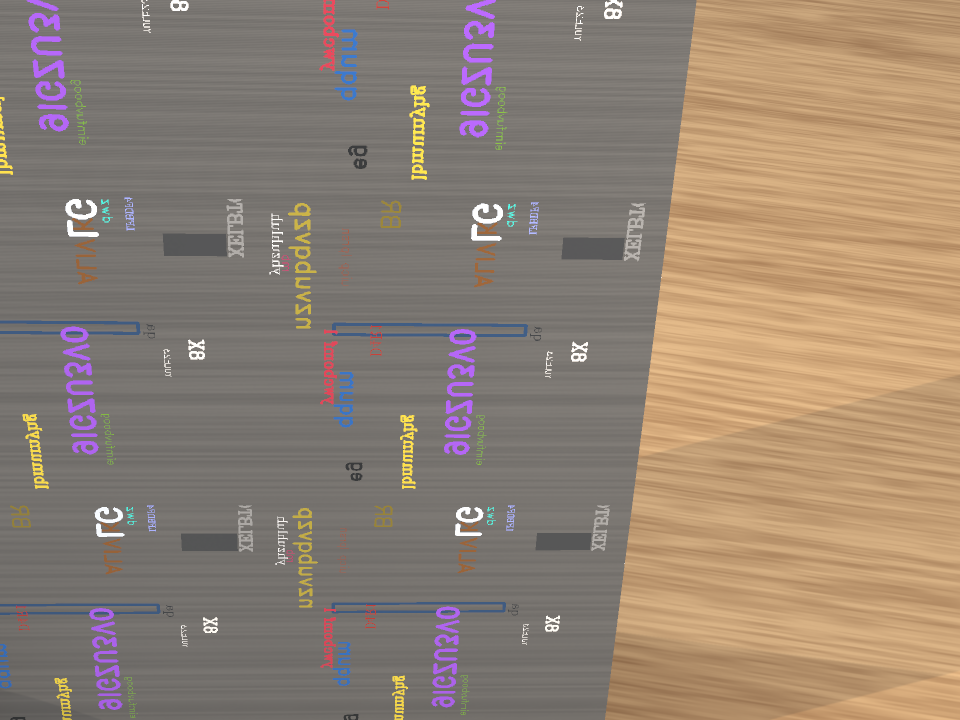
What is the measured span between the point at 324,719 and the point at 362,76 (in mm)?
202

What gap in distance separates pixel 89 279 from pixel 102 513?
0.235 ft

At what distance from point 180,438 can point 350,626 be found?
0.077 meters

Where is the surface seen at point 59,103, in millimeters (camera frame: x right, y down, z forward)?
(-91, -55, 413)

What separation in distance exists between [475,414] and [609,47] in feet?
0.341

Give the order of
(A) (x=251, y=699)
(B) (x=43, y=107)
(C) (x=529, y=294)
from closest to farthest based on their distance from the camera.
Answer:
(B) (x=43, y=107) < (C) (x=529, y=294) < (A) (x=251, y=699)

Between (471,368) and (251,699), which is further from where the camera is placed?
(251,699)

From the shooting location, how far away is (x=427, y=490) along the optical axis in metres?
0.485

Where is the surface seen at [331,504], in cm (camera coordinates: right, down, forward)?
(-3.8, 3.7, 48.6)

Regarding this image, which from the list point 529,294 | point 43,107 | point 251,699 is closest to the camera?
point 43,107

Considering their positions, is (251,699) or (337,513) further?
(251,699)

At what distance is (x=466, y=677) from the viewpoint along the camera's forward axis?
0.527 metres

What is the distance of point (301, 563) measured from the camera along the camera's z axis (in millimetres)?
498

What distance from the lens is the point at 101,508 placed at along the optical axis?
0.483m

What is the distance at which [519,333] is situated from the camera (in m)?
0.457

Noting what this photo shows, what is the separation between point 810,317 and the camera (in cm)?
73.5

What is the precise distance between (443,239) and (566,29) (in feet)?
0.194

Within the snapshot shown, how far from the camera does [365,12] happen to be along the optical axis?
1.326ft

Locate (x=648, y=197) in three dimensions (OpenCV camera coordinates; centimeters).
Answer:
(3.8, -3.7, 43.6)

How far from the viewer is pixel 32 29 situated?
1.319ft

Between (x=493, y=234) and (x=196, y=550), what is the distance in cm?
12.1

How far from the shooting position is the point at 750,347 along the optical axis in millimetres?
717

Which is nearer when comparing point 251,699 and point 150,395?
point 150,395
